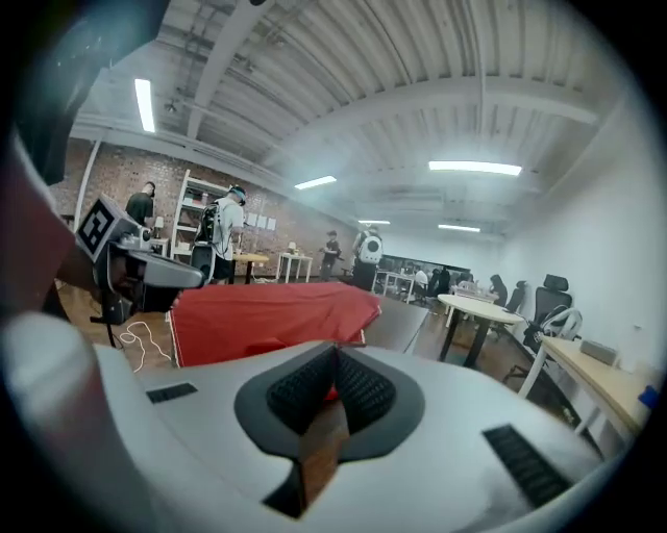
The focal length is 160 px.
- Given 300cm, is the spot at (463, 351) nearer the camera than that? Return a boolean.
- true
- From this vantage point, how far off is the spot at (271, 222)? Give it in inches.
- 159.3in
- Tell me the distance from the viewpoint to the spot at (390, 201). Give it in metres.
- 3.897m
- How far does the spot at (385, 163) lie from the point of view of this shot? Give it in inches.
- 111.1in
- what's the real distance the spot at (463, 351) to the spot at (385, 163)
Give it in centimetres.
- 355.7cm
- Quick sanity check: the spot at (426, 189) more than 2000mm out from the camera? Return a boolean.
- true
